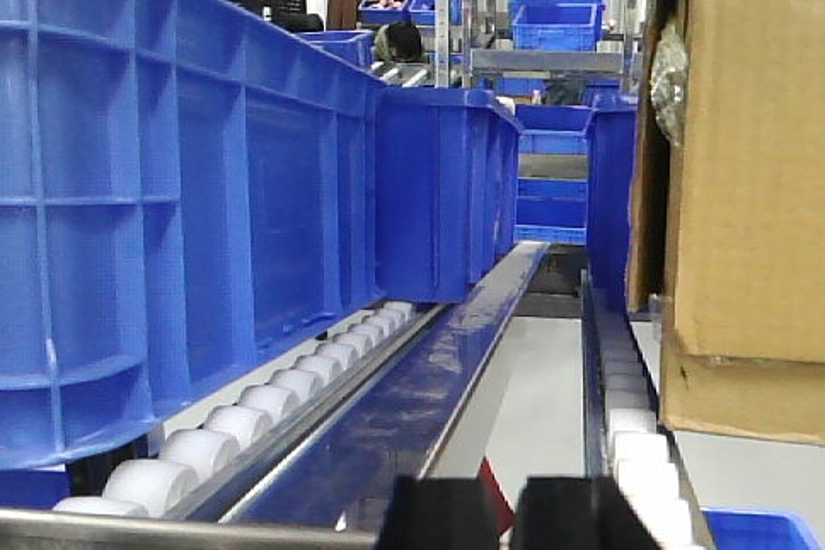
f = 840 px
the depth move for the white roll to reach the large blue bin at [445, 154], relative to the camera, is farther
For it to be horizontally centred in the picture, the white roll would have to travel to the right.
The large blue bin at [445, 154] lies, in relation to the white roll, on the right side of it in the image.
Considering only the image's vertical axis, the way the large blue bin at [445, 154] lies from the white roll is up.
